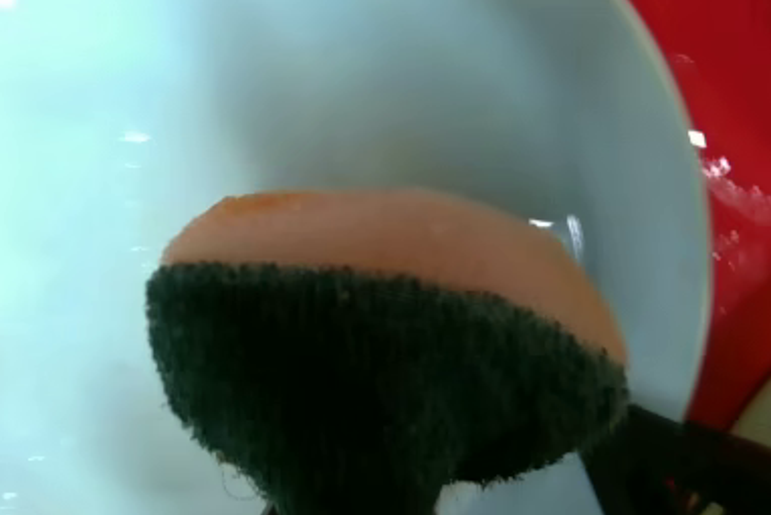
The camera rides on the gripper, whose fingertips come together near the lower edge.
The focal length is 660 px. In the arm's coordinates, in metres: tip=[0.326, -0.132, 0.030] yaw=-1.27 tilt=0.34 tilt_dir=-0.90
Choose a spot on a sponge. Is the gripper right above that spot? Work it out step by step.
Sponge: at (384, 336)
Spot straight below the gripper: (284, 371)
Error right in the image ~ -0.003 m
Error up in the image ~ 0.037 m
Image right, in the arm's axes = (cos(yaw), sin(yaw)) = (cos(-1.27), sin(-1.27)) = (0.296, -0.955)
Image up, in the arm's axes = (-sin(yaw), cos(yaw)) = (0.955, 0.296)
Move = error right * image right + error up * image up = -0.003 * (0.296, -0.955) + 0.037 * (0.955, 0.296) = (0.034, 0.014) m
Goal = tip + move = (0.326, -0.132) + (0.034, 0.014) = (0.360, -0.118) m
Distance to move = sqrt(0.034**2 + 0.014**2) = 0.037 m
Lined up (within 0.02 m)? 0.037 >= 0.02, so no
